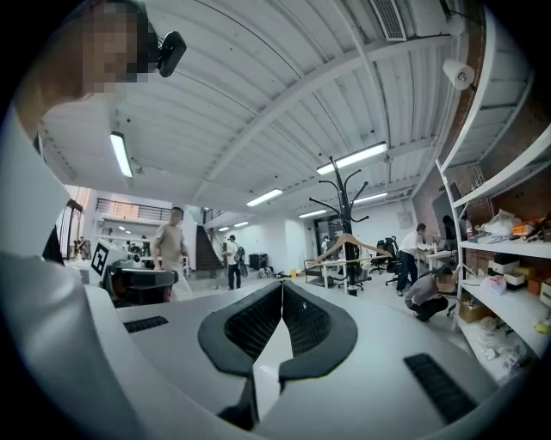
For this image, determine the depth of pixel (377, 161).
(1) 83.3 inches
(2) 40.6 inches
1
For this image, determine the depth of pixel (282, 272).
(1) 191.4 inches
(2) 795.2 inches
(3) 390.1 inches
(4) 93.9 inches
1
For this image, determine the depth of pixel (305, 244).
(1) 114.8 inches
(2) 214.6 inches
2
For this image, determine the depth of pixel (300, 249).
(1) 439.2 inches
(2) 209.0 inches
2
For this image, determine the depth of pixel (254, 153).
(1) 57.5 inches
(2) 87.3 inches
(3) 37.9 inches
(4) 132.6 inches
2
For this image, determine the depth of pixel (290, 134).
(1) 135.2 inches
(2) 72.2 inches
2
